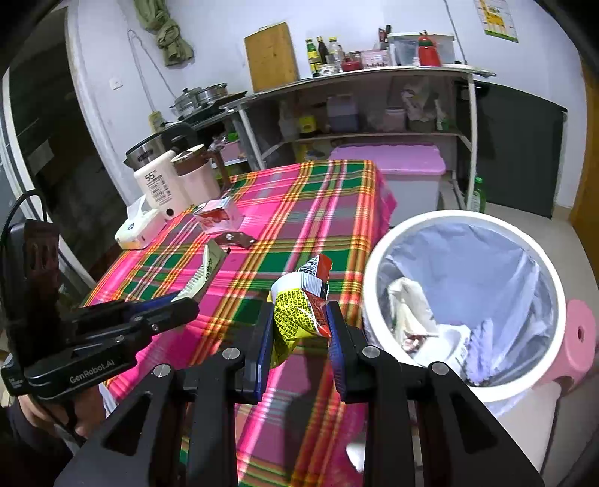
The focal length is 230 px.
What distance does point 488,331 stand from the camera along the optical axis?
0.23m

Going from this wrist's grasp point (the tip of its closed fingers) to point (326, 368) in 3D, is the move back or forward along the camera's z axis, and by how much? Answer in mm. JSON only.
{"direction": "forward", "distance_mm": 43}

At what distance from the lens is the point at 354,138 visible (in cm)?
110.2

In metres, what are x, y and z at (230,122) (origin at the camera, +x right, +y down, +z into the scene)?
(-0.333, -0.646, 0.989)

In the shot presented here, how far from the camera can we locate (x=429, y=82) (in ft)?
2.30

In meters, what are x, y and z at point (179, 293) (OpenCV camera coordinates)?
(-0.095, 0.033, 0.167)

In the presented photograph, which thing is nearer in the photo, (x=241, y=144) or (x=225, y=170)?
(x=225, y=170)

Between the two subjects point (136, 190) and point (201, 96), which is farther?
point (136, 190)

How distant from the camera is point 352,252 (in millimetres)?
264

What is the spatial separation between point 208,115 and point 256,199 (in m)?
0.89

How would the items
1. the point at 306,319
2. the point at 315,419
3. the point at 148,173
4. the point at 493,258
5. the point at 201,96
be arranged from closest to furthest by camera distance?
the point at 306,319
the point at 315,419
the point at 493,258
the point at 148,173
the point at 201,96

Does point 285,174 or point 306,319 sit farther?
point 285,174

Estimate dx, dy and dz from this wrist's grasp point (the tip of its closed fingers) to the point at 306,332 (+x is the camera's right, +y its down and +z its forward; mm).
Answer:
(3, -1, -31)

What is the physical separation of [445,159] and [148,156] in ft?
4.52

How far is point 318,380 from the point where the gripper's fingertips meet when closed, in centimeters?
7.8

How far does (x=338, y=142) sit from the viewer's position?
1.18 meters

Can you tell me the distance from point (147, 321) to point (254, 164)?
43.07 inches

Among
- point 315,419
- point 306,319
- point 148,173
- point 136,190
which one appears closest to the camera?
point 306,319

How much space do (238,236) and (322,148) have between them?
113.4 cm

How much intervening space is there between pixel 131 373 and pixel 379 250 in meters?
0.34

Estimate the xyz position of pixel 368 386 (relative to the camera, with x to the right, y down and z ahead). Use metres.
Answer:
(0.024, 0.045, 0.066)

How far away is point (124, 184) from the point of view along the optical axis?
109.3 centimetres

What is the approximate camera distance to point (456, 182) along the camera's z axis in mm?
1046

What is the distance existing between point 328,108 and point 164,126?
1075 mm

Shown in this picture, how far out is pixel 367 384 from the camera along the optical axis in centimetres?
6.7

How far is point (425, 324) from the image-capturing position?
0.789 feet

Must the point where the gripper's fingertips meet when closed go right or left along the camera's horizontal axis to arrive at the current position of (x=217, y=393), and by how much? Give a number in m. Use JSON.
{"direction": "left", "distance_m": 0.025}
